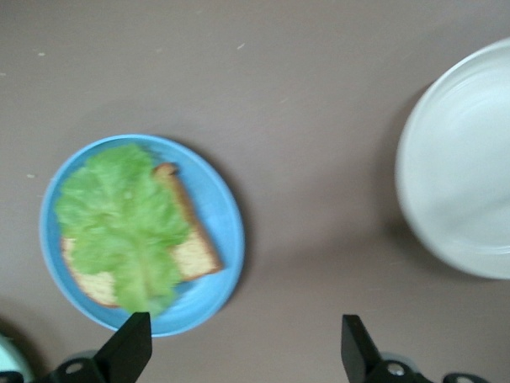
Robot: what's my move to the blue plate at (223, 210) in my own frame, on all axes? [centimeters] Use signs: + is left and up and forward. (+3.3, +3.6, +15.0)
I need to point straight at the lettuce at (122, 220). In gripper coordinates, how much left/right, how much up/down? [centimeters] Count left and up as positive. (+12.2, +2.9)
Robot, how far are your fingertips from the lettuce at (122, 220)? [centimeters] 18.4
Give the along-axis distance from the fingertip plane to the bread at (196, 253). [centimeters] 14.4
